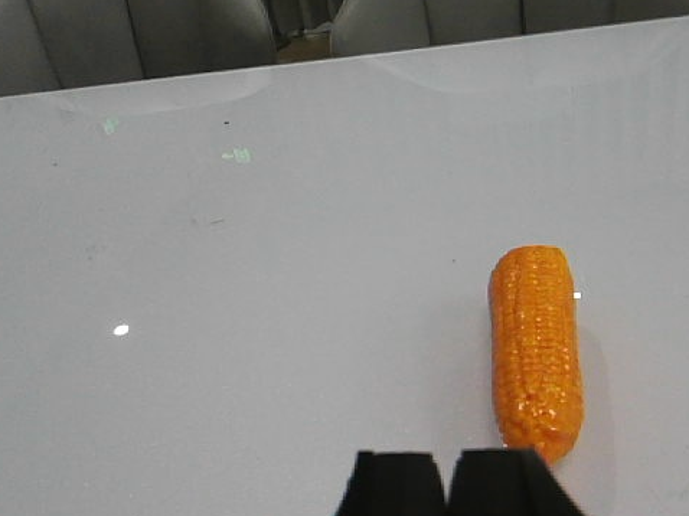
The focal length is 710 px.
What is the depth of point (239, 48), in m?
1.036
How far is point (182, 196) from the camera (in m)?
0.583
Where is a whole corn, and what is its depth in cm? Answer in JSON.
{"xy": [538, 350], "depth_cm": 30.7}
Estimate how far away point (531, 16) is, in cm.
95.6
